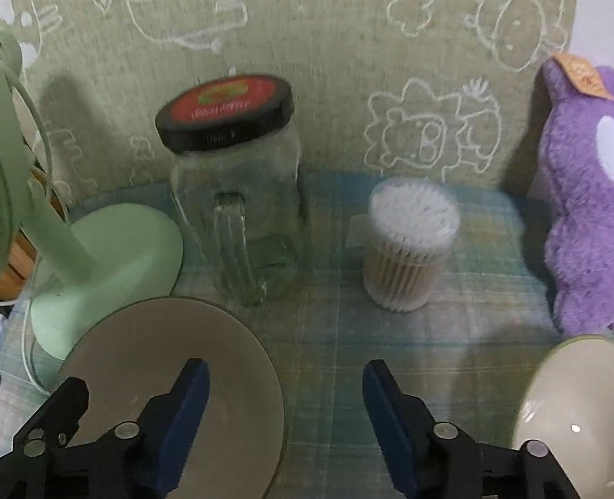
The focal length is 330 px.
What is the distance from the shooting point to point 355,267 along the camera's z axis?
25.0 cm

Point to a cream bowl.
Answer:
(591, 430)

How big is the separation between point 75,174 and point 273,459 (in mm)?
382

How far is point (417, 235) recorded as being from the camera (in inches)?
6.87

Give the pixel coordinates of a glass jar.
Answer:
[233,194]

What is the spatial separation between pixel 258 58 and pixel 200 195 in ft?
0.476

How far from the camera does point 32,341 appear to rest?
21.4cm

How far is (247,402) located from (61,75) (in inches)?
13.22

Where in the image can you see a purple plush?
(607, 205)

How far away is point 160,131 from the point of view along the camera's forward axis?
143 millimetres

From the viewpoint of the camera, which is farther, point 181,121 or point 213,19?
point 213,19

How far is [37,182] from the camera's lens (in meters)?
0.171

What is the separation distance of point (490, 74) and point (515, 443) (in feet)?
0.840

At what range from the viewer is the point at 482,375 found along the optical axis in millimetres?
184

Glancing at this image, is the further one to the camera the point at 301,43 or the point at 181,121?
the point at 301,43

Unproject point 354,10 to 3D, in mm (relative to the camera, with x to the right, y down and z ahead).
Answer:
(37, -175, 192)

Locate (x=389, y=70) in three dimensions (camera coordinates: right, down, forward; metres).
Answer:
(0.066, -0.141, 0.226)

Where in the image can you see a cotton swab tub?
(410, 249)

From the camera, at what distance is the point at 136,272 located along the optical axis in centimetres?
23.8

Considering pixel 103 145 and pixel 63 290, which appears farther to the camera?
pixel 103 145

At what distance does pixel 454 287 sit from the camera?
23.2 centimetres
